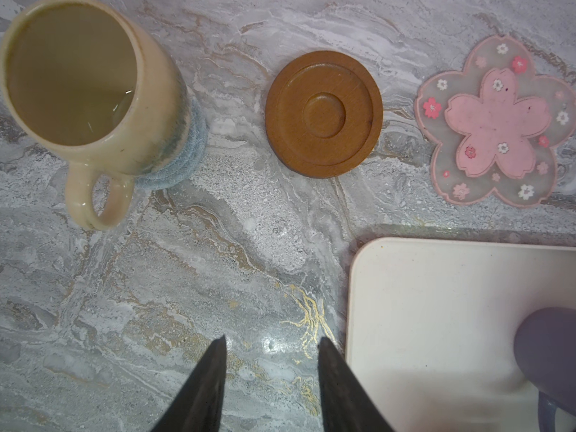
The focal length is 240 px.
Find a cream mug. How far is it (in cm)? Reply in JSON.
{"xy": [96, 93], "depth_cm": 19.6}
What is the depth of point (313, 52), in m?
0.224
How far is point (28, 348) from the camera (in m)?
0.240
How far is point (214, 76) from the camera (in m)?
0.236
